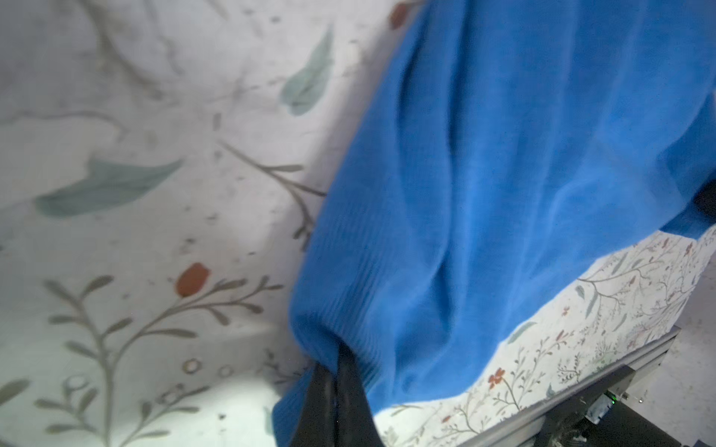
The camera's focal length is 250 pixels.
1. Checking: how far is point (157, 294) from my camera right now? Spell it out.
seven centimetres
2. What distance is point (415, 346) from the camera at? Spell it out.
ten centimetres
3. What is the depth value of point (448, 212)? Spell it out.
nine centimetres
4. Depth-wise, which is further back, point (269, 408) or point (569, 269)?
point (569, 269)
5. How far back from point (143, 421) is point (592, 374) along the optical axis? Spell it out.
eighteen centimetres
6. What distance is there between point (157, 294) and point (415, 346)? Spell it out.
nine centimetres
